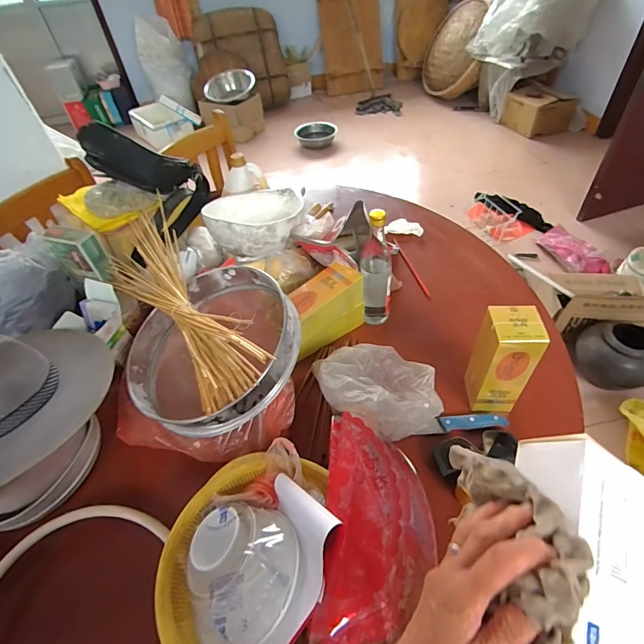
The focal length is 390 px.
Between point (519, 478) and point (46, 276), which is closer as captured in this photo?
point (519, 478)

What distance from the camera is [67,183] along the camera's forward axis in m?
1.154

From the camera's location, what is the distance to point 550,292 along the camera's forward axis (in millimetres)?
1576

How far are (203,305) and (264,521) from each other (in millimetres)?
442

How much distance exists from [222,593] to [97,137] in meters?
0.971

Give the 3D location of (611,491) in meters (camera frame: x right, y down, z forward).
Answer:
(0.216, 0.126, 0.289)

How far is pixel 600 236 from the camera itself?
1966 millimetres

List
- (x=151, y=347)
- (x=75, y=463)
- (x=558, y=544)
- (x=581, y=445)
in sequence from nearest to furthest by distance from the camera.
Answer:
(x=558, y=544)
(x=581, y=445)
(x=75, y=463)
(x=151, y=347)

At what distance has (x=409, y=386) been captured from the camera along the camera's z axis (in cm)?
67.2

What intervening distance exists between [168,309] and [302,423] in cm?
31.7

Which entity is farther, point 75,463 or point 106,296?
point 106,296

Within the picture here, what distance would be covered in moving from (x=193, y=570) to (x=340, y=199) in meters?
0.987

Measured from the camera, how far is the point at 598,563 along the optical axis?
0.861 ft

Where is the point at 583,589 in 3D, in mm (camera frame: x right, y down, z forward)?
(159, 163, 237)

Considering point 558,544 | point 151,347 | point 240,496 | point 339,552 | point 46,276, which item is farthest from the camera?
point 46,276

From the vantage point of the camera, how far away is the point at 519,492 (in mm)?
304

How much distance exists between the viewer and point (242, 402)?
590 mm

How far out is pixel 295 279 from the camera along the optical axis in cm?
82.5

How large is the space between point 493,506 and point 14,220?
130.8 cm

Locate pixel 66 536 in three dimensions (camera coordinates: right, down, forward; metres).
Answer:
(-0.405, 0.340, 0.627)

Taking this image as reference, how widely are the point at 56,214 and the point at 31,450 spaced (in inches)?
34.52

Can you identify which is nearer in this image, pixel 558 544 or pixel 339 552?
pixel 558 544

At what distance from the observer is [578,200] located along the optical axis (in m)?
2.317
